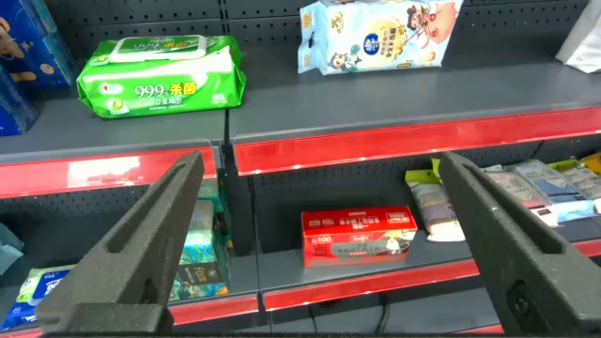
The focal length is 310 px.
Prompt: If the green wipes pack @ (160, 75) is handed over to where the cartoon-printed tissue pack @ (376, 36) sits, which way does it travel in the image, right or left?
(1) left
(2) right
Response: 2

Prompt: To make the cartoon-printed tissue pack @ (376, 36) bump the green wipes pack @ (160, 75) by a sideways shove, should the shove go leftward or rightward, as the camera sees it?
(1) leftward
(2) rightward
Response: 1

